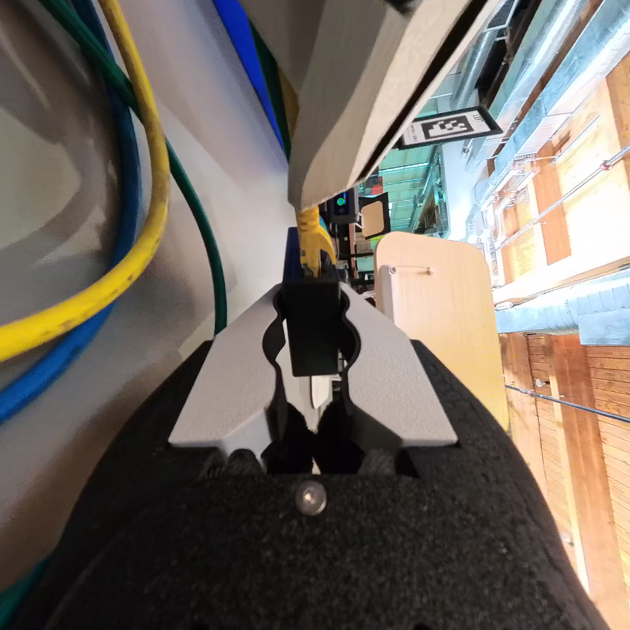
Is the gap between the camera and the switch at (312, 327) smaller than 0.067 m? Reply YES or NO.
NO
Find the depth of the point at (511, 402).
4.65 m
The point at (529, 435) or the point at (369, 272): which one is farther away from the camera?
the point at (529, 435)
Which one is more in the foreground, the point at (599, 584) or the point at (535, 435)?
the point at (599, 584)
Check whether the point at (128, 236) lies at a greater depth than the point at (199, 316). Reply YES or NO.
NO
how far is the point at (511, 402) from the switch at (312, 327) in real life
5.90 m
